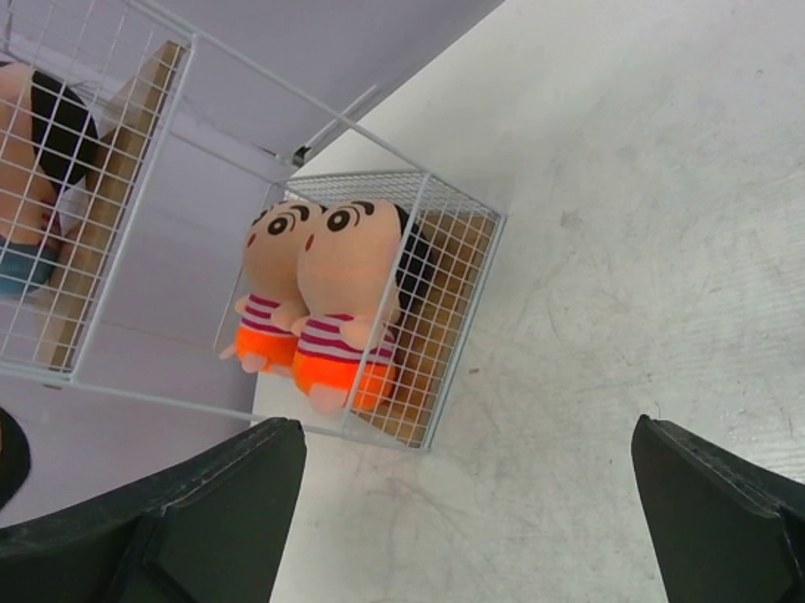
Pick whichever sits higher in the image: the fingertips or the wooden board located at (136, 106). the wooden board located at (136, 106)
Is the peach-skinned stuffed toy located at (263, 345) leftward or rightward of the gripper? left
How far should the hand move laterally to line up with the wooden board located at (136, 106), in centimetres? 16.8 centimetres to the left
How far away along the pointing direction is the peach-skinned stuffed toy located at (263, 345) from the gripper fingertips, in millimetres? about 278 millimetres
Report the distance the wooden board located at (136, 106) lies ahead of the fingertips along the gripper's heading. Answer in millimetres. about 204 millimetres
